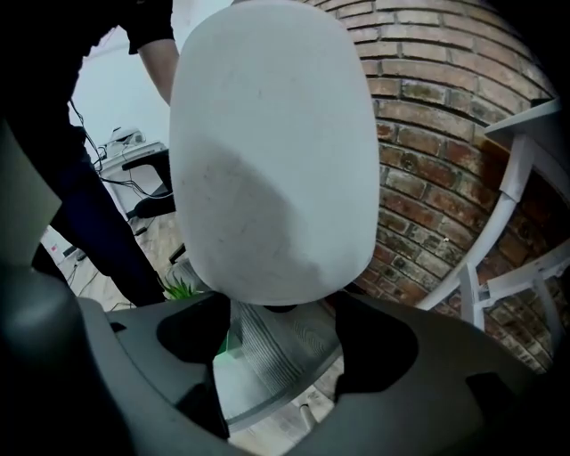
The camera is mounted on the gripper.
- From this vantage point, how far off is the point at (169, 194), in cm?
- 45.5 cm
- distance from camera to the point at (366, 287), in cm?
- 49.0 cm
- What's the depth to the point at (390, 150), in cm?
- 26.8 cm
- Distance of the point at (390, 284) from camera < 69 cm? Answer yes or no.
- yes
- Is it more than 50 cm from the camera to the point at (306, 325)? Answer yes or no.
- no
